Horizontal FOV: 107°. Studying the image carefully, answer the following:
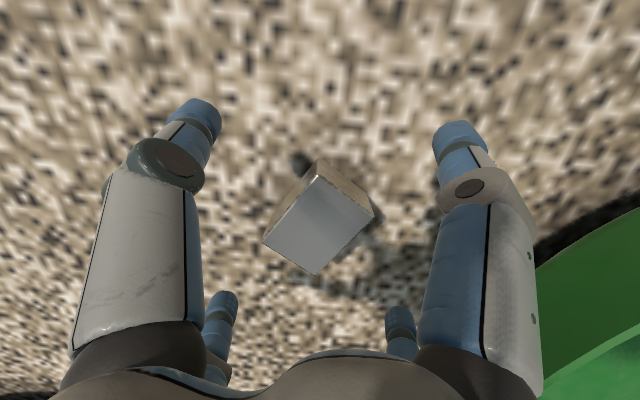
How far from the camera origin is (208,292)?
0.962 feet

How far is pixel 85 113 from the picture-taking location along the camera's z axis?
0.208 meters

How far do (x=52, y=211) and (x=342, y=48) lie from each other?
333 millimetres

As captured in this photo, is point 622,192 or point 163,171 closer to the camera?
point 163,171

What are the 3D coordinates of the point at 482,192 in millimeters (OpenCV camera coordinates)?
(48, -2, 70)

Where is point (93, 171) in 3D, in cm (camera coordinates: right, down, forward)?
(-22.0, -2.8, 23.1)

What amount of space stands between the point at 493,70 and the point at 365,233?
0.176m

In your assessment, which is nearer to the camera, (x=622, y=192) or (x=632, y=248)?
(x=632, y=248)

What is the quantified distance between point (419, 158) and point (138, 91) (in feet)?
0.822

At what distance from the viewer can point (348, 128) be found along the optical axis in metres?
0.208

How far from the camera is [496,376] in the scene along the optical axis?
0.041 metres

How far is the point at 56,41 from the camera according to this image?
0.186m

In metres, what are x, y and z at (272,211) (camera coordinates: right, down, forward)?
(-0.049, 0.012, 0.244)

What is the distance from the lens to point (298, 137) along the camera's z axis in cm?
21.2

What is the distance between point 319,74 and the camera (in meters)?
0.191

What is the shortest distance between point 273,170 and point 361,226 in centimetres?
9.8

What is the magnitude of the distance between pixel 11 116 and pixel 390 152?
0.340 m

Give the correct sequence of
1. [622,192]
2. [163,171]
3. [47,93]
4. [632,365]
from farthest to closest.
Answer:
[632,365] > [622,192] > [47,93] > [163,171]

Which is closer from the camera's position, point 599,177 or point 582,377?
point 599,177

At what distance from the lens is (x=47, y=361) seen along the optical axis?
0.360m

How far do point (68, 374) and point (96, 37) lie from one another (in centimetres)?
25.0

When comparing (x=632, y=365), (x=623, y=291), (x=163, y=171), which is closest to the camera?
(x=163, y=171)

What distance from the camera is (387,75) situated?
190 mm
